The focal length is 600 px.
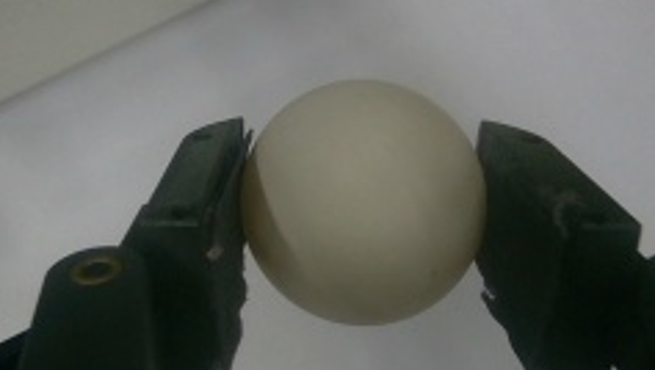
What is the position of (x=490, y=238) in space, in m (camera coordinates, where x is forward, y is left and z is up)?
(0.096, -0.025, -0.008)

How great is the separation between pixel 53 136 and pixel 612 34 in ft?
0.942

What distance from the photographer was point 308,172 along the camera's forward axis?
89 mm

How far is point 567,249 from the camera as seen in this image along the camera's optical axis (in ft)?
0.243

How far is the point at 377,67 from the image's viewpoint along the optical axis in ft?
0.969

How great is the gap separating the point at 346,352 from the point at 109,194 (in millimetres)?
125

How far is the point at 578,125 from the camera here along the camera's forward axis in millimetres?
307

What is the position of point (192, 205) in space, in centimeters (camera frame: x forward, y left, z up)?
(7.8, 1.8, -0.3)

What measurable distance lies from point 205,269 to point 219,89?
21.4cm

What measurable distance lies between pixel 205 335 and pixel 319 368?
0.636 feet

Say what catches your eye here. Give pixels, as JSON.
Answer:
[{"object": "cream ball", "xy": [360, 219]}]

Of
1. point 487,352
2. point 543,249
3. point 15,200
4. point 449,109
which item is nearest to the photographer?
point 543,249

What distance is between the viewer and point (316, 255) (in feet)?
0.289

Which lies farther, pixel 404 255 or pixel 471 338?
pixel 471 338

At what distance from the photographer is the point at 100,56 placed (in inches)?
10.76

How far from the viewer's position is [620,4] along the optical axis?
1.072ft

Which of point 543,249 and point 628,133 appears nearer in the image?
point 543,249

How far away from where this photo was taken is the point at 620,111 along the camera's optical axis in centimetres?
31.3
